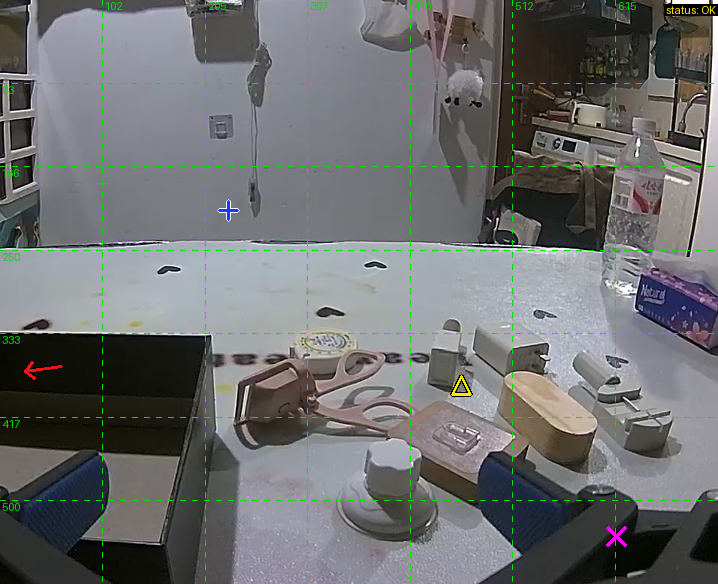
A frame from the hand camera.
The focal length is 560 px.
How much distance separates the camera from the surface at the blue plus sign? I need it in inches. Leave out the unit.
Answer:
51.1
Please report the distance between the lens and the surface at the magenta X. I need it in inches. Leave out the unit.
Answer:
3.1
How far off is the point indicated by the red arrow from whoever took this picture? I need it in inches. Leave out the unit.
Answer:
12.1
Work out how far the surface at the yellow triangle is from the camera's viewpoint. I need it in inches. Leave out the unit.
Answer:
16.8
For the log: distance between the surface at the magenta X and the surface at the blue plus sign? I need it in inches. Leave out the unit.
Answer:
50.8
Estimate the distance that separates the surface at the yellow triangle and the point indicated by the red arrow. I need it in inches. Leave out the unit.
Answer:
12.4
